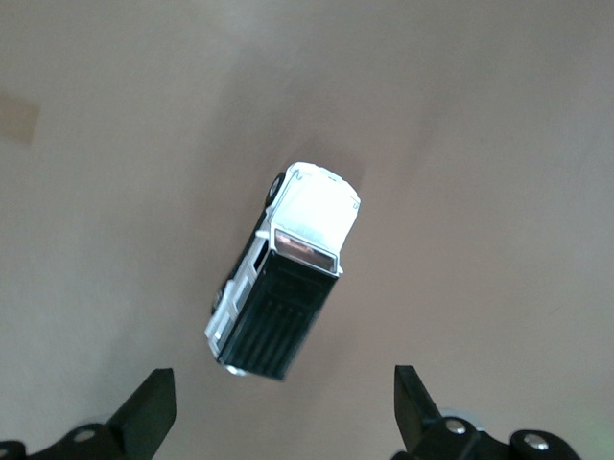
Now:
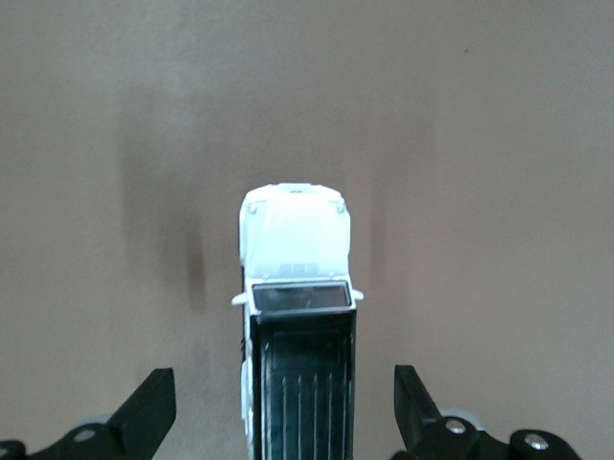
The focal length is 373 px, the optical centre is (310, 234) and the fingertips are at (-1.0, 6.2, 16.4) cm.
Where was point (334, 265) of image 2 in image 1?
[332, 242]
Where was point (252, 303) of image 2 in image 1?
[273, 241]
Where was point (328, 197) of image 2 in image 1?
[351, 194]
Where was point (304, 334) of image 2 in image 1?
[298, 278]
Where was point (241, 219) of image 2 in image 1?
[286, 179]
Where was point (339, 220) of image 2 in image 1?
[350, 213]
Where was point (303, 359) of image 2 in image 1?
[289, 294]
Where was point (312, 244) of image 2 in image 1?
[326, 221]
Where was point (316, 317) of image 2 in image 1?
[310, 270]
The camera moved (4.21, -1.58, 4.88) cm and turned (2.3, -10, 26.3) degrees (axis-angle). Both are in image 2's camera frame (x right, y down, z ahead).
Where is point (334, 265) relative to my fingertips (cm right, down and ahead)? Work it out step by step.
In image 1: (332, 242)
Lens distortion: small
Without the rotation = (332, 242) rotated by (-2.3, 10, -26.3) degrees = (401, 231)
Parallax in x = 401 − 334 = 67 px
Pixels from centre = 401 − 310 = 91 px
Depth = (focal length × move right − pixels from centre × move ahead) ÷ parallax = (373 × 4.21 − 91 × 4.88) ÷ 67 = (1570.33 − 444.08) ÷ 67 = 1126.25 ÷ 67 = 16.8 cm
Right of the camera = (x − centre x) × depth ÷ focal length = (334 − 310) × 16.8 ÷ 373 = 1.1 cm
Down from the camera = (y − centre y) × depth ÷ focal length = (265 − 234) × 16.8 ÷ 373 = 1.4 cm
Offset = (right, down, depth) − fingertips = (1.1, 1.4, 16.8) − (-1.0, 6.2, 16.4) = (2.1, -4.8, 0.4) cm
Between the fingers? no
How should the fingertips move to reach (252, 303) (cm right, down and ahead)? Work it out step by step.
In image 1: (273, 241)
Lens distortion: small
Without the rotation = (273, 241) rotated by (-2.3, 10, -26.3) degrees = (346, 256)
Parallax in x = 346 − 252 = 94 px
Pixels from centre = 346 − 310 = 36 px
Depth = (focal length × move right − pixels from centre × move ahead) ÷ parallax = (373 × 4.21 − 36 × 4.88) ÷ 94 = (1570.33 − 175.68) ÷ 94 = 1394.65 ÷ 94 = 14.8 cm
Right of the camera = (x − centre x) × depth ÷ focal length = (252 − 310) × 14.8 ÷ 373 = -2.3 cm
Down from the camera = (y − centre y) × depth ÷ focal length = (303 − 234) × 14.8 ÷ 373 = 2.7 cm
Offset = (right, down, depth) − fingertips = (-2.3, 2.7, 14.8) − (-1.0, 6.2, 16.4) = (-1.3, -3.5, -1.6) cm
Between the fingers? no
